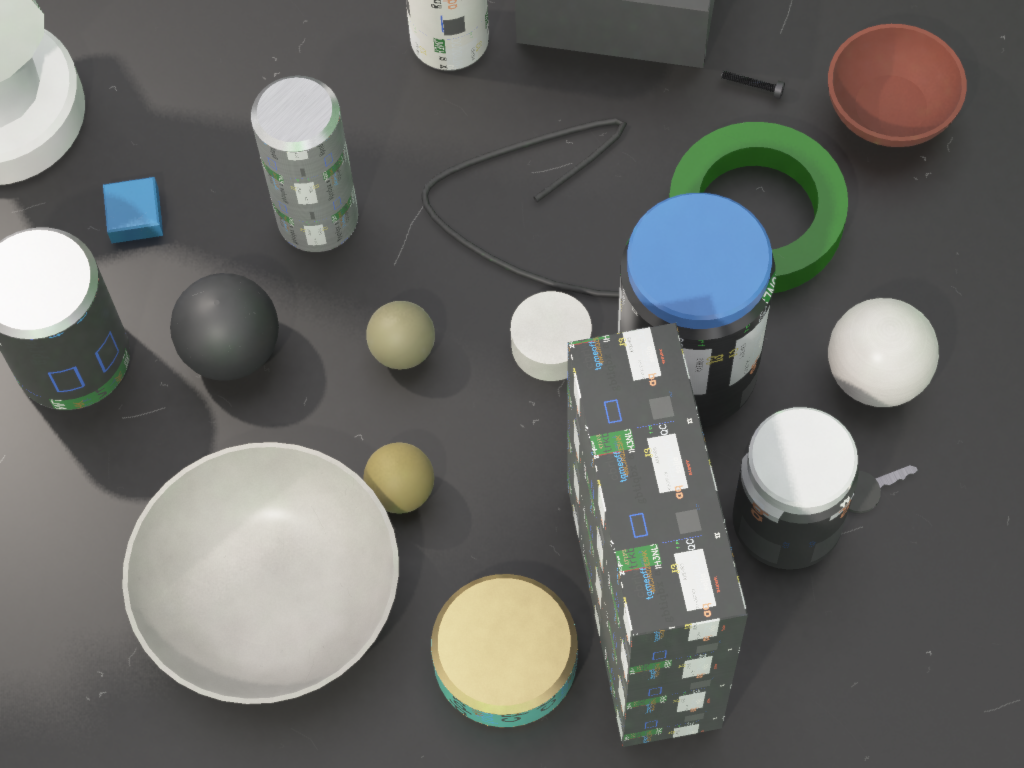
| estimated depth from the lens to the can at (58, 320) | 127 centimetres |
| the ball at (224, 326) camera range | 131 centimetres |
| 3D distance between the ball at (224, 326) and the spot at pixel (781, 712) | 40 centimetres |
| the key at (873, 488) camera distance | 132 centimetres |
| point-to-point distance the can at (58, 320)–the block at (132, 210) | 16 centimetres |
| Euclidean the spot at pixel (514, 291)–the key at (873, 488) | 26 centimetres |
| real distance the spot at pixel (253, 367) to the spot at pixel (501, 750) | 28 centimetres |
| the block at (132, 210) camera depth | 140 centimetres |
